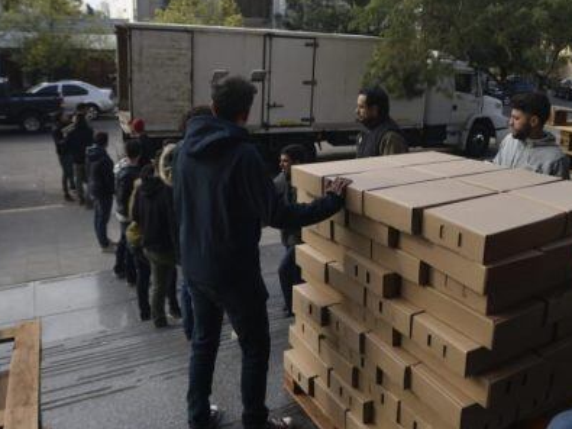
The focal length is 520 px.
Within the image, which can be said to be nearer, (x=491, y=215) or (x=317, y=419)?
(x=491, y=215)

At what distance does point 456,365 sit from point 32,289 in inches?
202

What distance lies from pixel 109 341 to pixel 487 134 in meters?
12.3

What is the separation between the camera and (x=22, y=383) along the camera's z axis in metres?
2.74

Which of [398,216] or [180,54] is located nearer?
[398,216]

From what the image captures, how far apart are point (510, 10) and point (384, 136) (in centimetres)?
768

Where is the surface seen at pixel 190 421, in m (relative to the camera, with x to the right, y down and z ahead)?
(-0.53, 1.18, 3.32)

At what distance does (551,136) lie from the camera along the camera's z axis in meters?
3.72

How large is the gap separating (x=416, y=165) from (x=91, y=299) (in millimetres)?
3894

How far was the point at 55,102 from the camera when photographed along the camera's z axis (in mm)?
18174

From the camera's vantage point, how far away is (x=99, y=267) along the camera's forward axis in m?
6.76

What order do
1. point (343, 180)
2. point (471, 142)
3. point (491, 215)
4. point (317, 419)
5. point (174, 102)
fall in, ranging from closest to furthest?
point (491, 215)
point (343, 180)
point (317, 419)
point (174, 102)
point (471, 142)

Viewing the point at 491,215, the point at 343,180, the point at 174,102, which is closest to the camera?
the point at 491,215

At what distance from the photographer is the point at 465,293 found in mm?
2251

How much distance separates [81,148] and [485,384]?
27.7 ft

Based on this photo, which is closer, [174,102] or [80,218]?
[80,218]

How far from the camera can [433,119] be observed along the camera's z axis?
13360 millimetres

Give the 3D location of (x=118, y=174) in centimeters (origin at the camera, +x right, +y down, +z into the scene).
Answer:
(-170, -44, 566)

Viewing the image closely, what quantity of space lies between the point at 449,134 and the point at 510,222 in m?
12.3

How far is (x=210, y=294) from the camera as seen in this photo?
3.04 metres

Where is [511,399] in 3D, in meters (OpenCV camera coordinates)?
(1.05, 0.85, 2.40)

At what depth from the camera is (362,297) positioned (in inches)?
112

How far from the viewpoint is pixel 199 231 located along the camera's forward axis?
2943 mm
